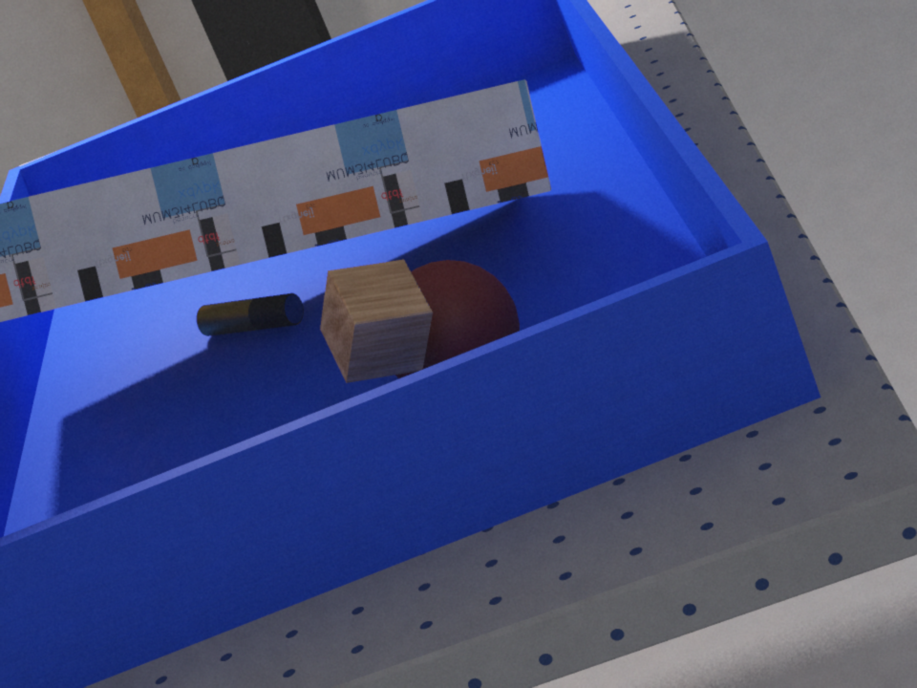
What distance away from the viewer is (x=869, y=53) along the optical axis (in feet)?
11.455

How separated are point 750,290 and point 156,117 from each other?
65.3cm

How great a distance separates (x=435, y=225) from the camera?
1186 mm

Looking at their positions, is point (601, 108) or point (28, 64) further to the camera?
point (28, 64)

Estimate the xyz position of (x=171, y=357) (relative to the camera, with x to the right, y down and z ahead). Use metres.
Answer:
(-0.165, 0.008, 1.154)

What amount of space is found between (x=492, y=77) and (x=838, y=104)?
2.057 metres

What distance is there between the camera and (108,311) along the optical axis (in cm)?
126.8

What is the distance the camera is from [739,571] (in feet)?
2.507

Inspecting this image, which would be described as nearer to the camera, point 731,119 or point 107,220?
point 107,220

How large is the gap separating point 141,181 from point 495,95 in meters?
0.176

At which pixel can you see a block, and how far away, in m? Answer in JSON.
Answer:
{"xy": [375, 320], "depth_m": 0.874}

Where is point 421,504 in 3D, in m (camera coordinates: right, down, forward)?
(-0.015, 0.067, 0.838)

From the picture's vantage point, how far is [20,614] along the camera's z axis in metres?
0.838

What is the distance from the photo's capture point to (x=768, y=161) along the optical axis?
10.589 ft

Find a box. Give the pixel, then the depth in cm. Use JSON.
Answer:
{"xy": [268, 199], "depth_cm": 96.9}

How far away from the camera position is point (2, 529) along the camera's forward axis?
102.1cm

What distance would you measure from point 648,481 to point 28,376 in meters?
0.487

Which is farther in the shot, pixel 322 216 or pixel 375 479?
pixel 322 216

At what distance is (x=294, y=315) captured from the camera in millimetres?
1124
